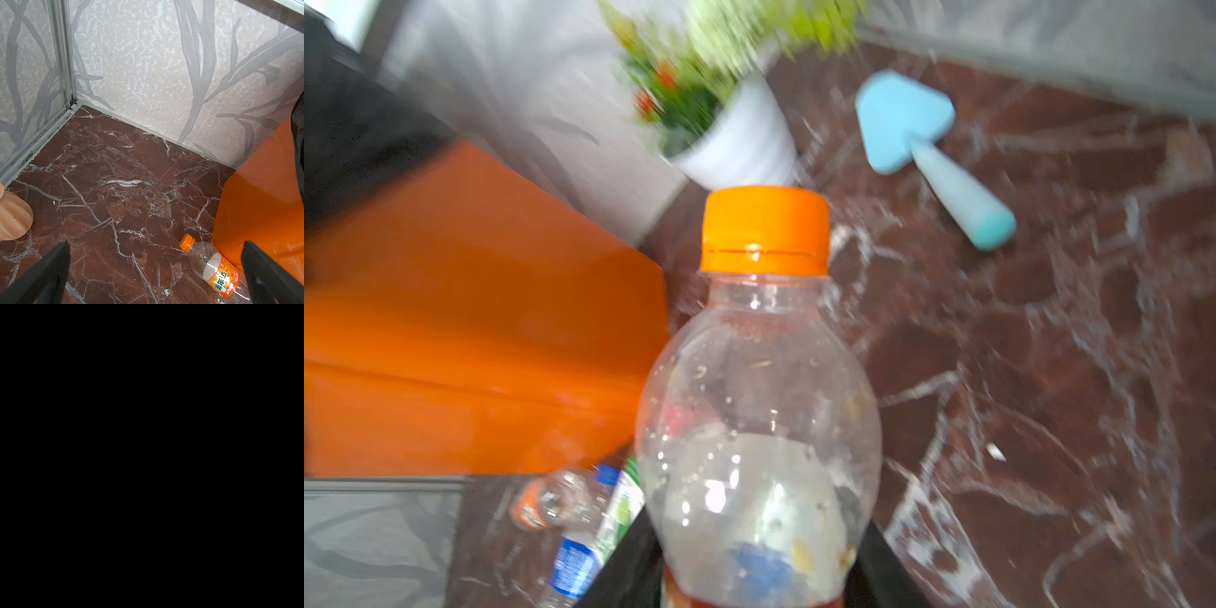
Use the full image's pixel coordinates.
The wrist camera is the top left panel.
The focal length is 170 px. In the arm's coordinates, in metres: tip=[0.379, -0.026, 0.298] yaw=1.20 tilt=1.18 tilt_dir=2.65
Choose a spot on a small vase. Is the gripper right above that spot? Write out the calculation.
Small vase: pixel (0, 214)
Going straight down, the gripper lands at: (107, 294)
Error right in the image ≈ -0.171 m
Error up in the image ≈ 0.077 m
Image right, in the arm's axes = (cos(yaw), sin(yaw)) = (cos(1.20), sin(1.20)) = (0.362, 0.932)
Image up, in the arm's axes = (-sin(yaw), cos(yaw)) = (-0.932, 0.362)
Move = error right × image right + error up × image up = -0.171 × (0.362, 0.932) + 0.077 × (-0.932, 0.362) = (-0.134, -0.131) m
Goal = tip + move = (0.379, -0.026) + (-0.134, -0.131) = (0.245, -0.157) m
Length of the move = √((-0.134)² + (-0.131)²) = 0.187 m
Lined up (within 0.02 m)? 0.187 ≥ 0.02, so no
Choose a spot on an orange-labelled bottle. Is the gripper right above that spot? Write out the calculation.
Orange-labelled bottle: pixel (213, 267)
Going straight down, the gripper lands at: (107, 294)
Error right in the image ≈ 0.183 m
Error up in the image ≈ 0.035 m
Image right, in the arm's axes = (cos(yaw), sin(yaw)) = (cos(1.20), sin(1.20)) = (0.362, 0.932)
Image up, in the arm's axes = (-sin(yaw), cos(yaw)) = (-0.932, 0.362)
Move = error right × image right + error up × image up = 0.183 × (0.362, 0.932) + 0.035 × (-0.932, 0.362) = (0.034, 0.183) m
Goal = tip + move = (0.379, -0.026) + (0.034, 0.183) = (0.413, 0.157) m
Length of the move = √(0.034² + 0.183²) = 0.186 m
Lined up (within 0.02 m)? 0.186 ≥ 0.02, so no
